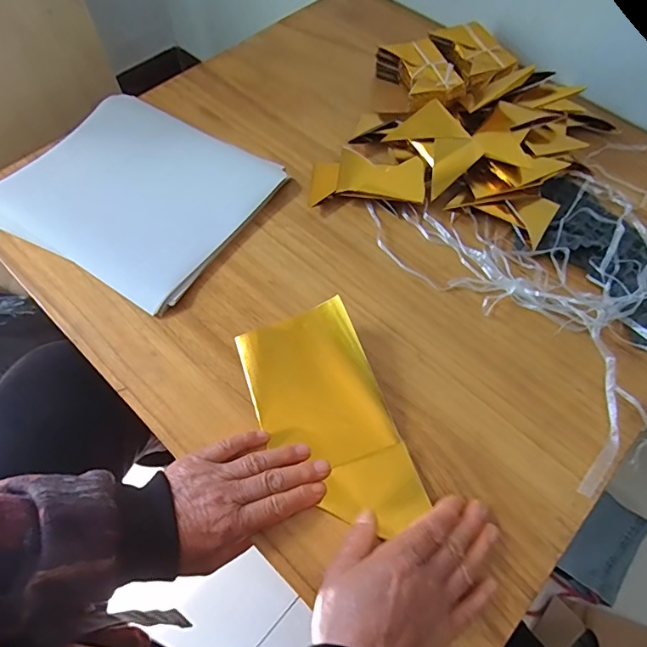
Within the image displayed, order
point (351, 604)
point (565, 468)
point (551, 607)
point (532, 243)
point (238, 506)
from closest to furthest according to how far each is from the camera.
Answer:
point (351, 604) → point (238, 506) → point (565, 468) → point (532, 243) → point (551, 607)

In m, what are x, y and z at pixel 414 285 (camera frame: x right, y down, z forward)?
(0.092, -0.038, 0.475)

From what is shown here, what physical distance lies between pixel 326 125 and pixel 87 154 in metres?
0.28

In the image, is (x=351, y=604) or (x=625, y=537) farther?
(x=625, y=537)

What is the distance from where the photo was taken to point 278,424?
404 millimetres

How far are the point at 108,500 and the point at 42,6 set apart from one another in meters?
1.00

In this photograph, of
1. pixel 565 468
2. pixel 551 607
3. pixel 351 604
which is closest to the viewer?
pixel 351 604

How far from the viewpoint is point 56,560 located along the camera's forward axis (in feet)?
0.96

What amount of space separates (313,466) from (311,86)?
0.47m

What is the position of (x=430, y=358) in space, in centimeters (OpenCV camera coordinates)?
(10.0, 3.3, 44.0)

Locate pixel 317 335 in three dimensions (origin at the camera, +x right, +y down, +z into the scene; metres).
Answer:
(-0.006, 0.011, 0.415)

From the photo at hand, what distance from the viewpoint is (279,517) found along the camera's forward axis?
14.09 inches

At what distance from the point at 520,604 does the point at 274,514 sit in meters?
0.19

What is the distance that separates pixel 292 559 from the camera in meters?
0.35

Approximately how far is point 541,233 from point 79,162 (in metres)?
0.51

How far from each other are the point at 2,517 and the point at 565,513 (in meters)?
0.40

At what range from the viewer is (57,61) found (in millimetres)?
1039

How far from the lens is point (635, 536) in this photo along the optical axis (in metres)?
0.74

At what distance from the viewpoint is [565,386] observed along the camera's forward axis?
43.0cm

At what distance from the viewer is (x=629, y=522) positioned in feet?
2.49

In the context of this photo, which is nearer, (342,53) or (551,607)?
(342,53)

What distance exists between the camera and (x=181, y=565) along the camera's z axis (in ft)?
1.12

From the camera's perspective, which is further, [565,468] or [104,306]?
[104,306]
